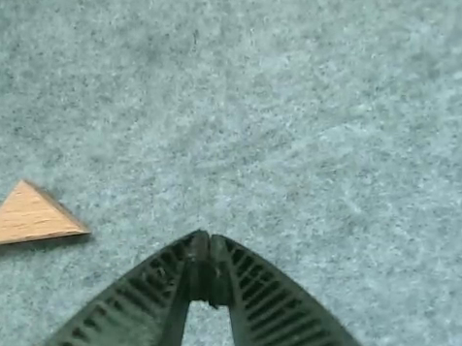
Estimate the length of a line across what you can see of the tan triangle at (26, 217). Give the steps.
Actual size ~ 2.4 cm
Opposite edges: (22, 180), (29, 240)
Size in pixels = sqrt((29 - 22)**2 + (240 - 180)**2) = 60 px
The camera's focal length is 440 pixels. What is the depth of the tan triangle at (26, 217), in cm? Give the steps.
Depth = focal length * actual size / size in pixels = 440 * 2.4 / 60 = 17.6 cm
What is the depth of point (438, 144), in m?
0.170
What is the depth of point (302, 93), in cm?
18.0
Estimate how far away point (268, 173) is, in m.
0.176
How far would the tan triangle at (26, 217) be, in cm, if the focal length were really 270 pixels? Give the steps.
Depth = focal length * actual size / size in pixels = 270 * 2.4 / 60 = 10.8 cm
